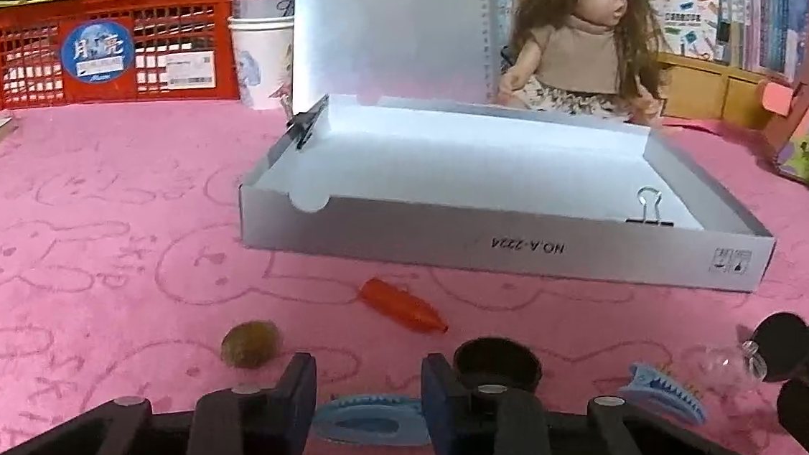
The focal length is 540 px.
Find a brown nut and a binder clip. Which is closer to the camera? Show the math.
Brown nut: pixel (250, 343), depth ≈ 19.7 cm
Binder clip: pixel (648, 209), depth ≈ 35.1 cm
Comparison: 19.7 < 35.1
Answer: brown nut
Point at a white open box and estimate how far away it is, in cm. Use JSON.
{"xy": [490, 187], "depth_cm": 36.4}
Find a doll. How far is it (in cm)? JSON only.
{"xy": [583, 36], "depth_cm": 52.3}
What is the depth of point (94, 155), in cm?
41.3
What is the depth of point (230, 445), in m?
0.08
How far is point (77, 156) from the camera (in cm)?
41.1
